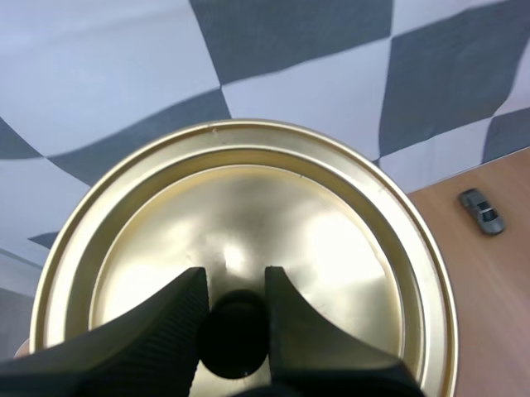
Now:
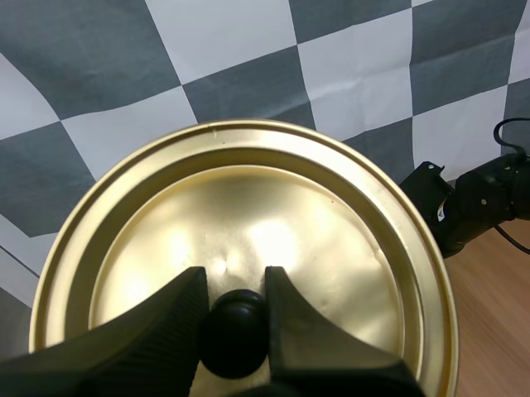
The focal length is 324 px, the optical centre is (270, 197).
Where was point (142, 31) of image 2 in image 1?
out of view
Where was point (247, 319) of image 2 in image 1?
moved
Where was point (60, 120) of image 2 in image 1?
out of view
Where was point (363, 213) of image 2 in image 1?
moved
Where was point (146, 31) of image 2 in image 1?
out of view
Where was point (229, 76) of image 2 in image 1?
out of view
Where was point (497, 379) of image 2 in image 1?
out of view
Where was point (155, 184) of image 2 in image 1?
moved
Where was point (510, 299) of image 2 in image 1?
out of view
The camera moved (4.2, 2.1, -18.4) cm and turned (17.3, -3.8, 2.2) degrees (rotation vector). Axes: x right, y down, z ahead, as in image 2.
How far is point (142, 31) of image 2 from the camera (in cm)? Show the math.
Same point in image 1: out of view, so can't triangulate
Depth: about 38.3 cm
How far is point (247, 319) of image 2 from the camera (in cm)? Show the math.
Same point in image 1: it moved, so can't triangulate
Depth: about 11.3 cm
